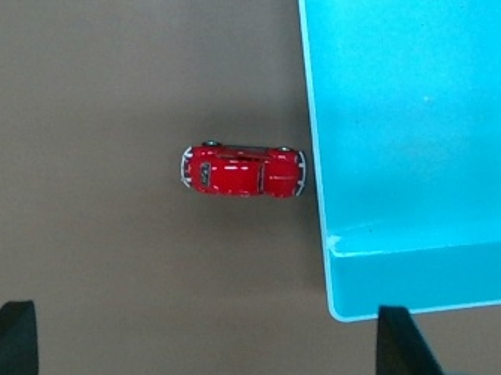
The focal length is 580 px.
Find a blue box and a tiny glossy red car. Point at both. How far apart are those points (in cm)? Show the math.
Blue box: at (461, 29), depth ≈ 53.4 cm
Tiny glossy red car: at (238, 171), depth ≈ 52.1 cm
Difference in the image plane ≈ 24.3 cm
Depth difference = 53.4 - 52.1 = 1.3 cm
Distance = √(difference in the image plane² + depth difference²) = √(24.3² + 1.3²) = 24.3 cm
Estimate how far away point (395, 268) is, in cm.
54.5
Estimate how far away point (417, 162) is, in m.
0.56
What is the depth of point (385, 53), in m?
0.54
